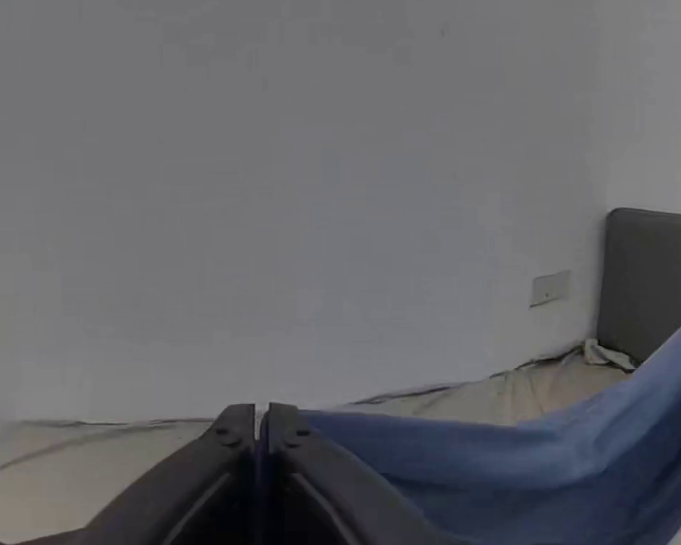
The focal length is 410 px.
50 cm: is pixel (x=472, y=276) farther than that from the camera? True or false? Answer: True.
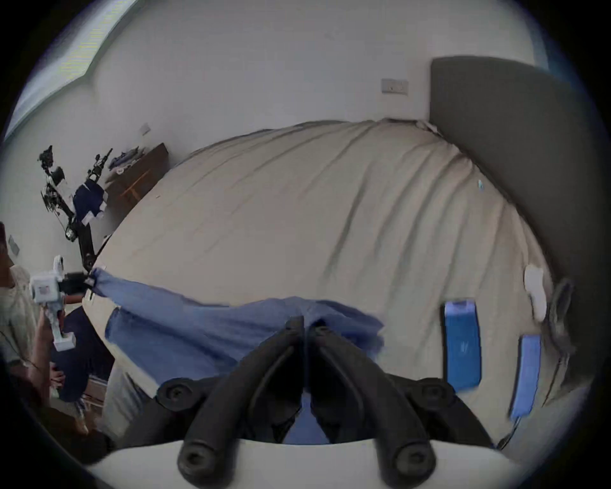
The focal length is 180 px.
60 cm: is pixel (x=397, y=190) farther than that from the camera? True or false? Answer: False.
